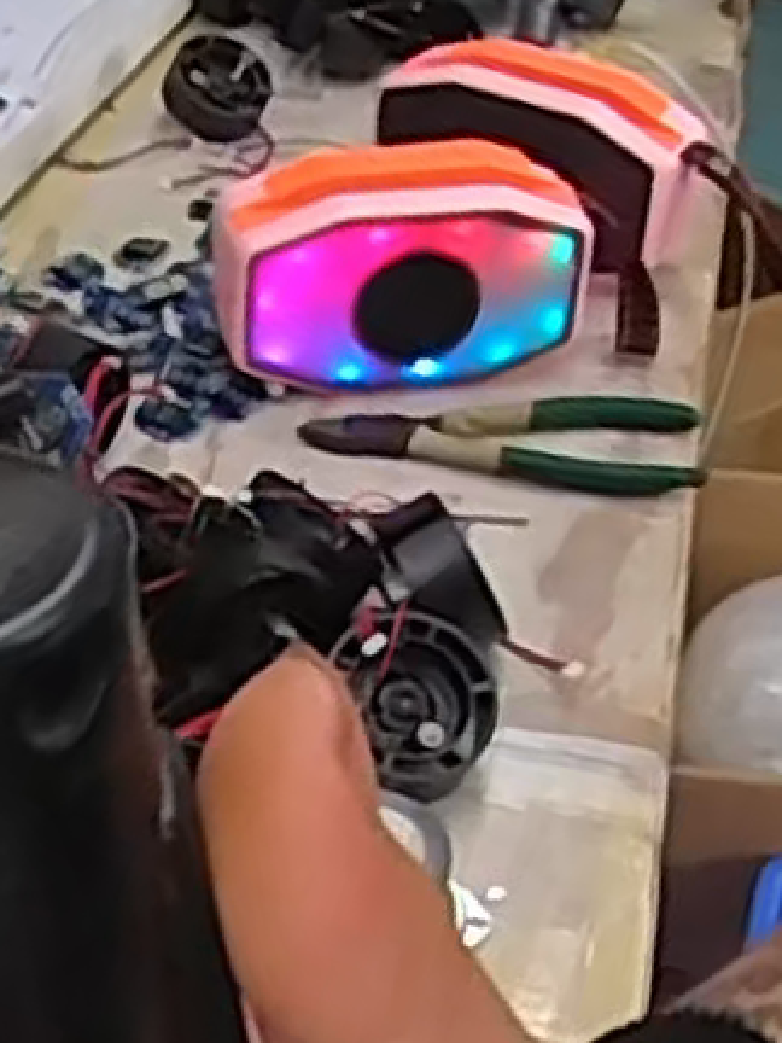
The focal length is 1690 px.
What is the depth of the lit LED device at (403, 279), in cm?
68.4
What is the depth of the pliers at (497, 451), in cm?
66.1
